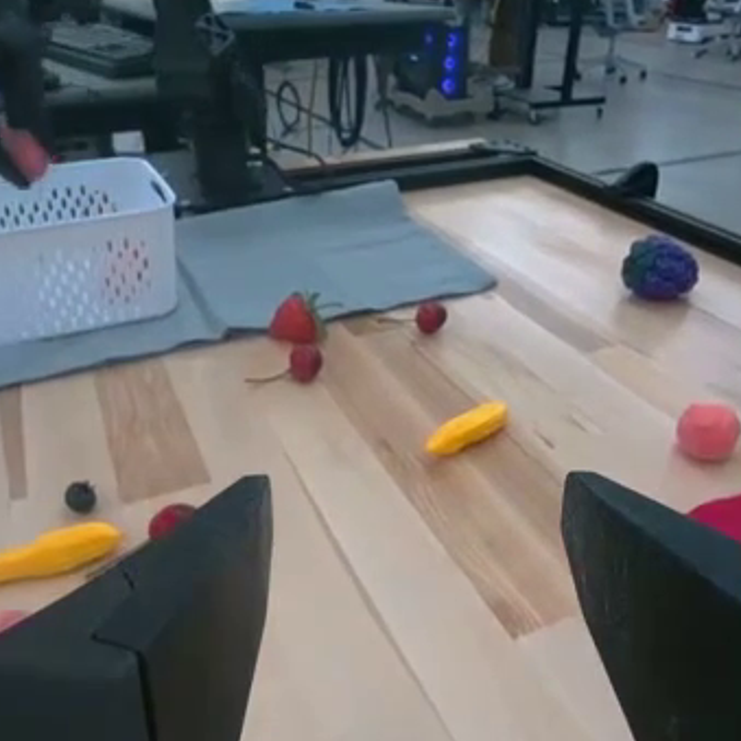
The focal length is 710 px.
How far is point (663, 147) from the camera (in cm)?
410.6
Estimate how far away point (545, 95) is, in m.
5.04
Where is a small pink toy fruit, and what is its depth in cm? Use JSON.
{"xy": [707, 429], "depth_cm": 37.6}
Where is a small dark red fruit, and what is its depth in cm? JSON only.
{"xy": [429, 318], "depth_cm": 50.0}
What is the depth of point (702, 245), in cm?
65.0
